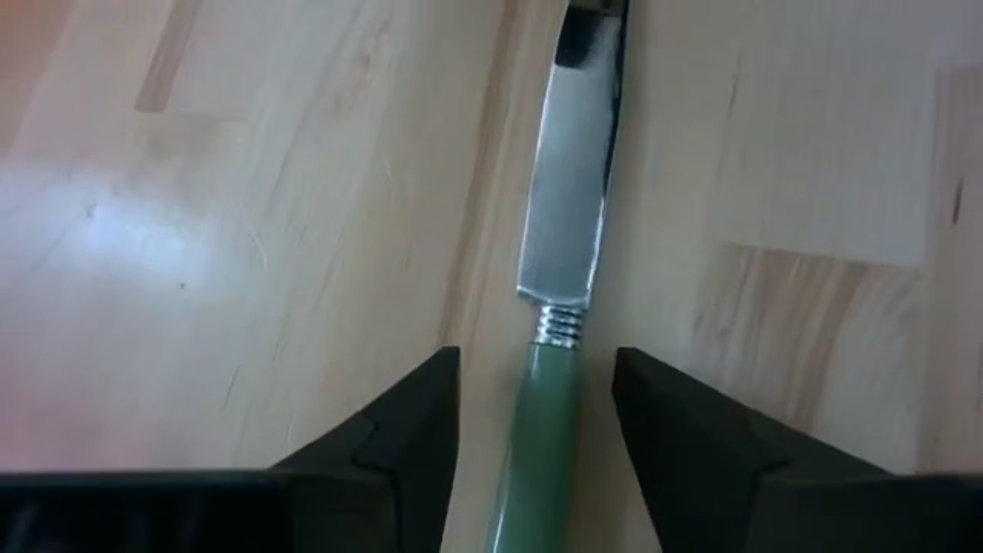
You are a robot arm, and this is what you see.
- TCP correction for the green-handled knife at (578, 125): Right by 8 millimeters and up by 50 millimeters
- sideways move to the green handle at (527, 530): Left by 4 millimeters
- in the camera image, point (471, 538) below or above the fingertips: Below
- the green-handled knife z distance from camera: 110 millimeters
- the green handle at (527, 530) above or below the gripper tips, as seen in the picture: Below
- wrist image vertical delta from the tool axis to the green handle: Down by 23 millimeters
